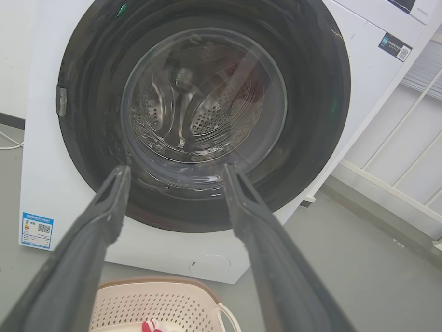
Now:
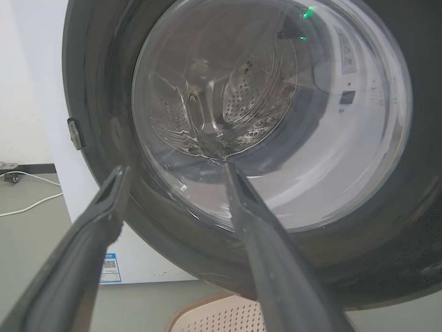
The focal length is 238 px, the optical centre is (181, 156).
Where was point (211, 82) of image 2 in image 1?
[190, 94]
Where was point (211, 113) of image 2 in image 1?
[181, 121]
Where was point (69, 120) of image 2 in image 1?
[59, 86]
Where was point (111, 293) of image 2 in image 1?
[37, 258]
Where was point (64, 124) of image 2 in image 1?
[53, 88]
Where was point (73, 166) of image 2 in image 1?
[46, 128]
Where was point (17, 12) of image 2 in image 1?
out of view
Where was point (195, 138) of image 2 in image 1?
[161, 139]
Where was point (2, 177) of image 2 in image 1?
out of view
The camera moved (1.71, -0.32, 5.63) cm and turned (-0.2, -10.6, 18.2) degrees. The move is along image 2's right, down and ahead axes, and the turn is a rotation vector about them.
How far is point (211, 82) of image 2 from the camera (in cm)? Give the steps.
Same point in image 1: (190, 94)
Lens distortion: small
Corrected for the turn = (190, 94) rotated by (0.2, 10.6, -18.2) degrees = (214, 85)
Parallax in x = 214 − 211 = 3 px, too small to triangulate
Depth ≈ 41.9 cm
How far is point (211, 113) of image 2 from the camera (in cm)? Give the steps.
Same point in image 1: (181, 121)
Lens distortion: small
Corrected for the turn = (181, 121) rotated by (0.2, 10.6, -18.2) degrees = (213, 114)
Parallax in x = 213 − 211 = 2 px, too small to triangulate
Depth ≈ 44.6 cm
